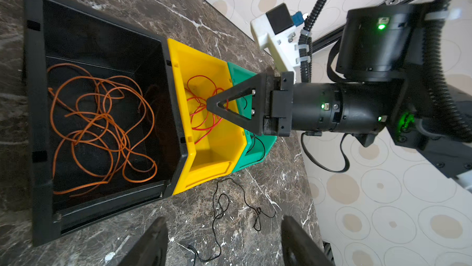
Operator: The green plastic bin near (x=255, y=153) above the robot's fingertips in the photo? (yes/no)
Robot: yes
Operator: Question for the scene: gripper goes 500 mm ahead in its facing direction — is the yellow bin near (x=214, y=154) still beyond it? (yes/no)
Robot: no
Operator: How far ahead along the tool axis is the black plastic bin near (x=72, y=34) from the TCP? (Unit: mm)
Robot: 133
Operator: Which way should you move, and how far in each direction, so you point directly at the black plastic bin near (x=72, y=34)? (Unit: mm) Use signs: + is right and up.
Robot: [-146, +85]
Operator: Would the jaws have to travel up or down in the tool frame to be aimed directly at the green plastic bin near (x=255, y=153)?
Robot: down
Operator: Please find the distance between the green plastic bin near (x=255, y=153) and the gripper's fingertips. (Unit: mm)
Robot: 282
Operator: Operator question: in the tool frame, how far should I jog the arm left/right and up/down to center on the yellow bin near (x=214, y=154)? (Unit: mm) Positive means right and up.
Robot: [-14, -101]
